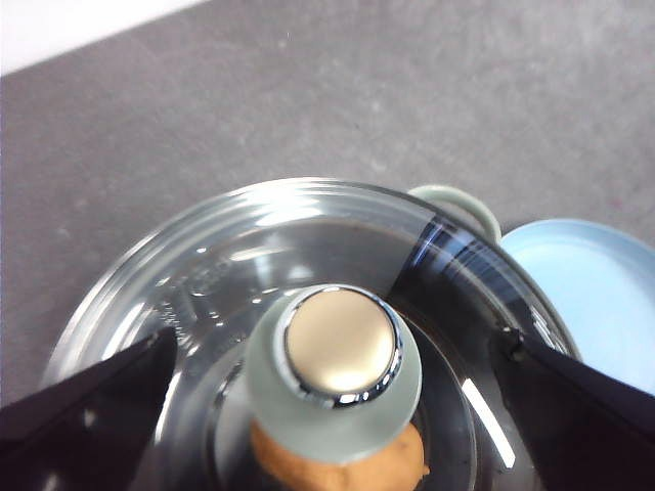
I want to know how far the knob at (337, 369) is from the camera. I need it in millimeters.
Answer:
162 mm
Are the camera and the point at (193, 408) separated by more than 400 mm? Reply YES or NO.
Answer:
NO
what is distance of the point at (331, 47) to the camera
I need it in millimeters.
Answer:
567 mm
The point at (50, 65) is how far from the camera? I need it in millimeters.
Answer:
512 mm
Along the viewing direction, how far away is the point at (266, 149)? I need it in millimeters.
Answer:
468 mm
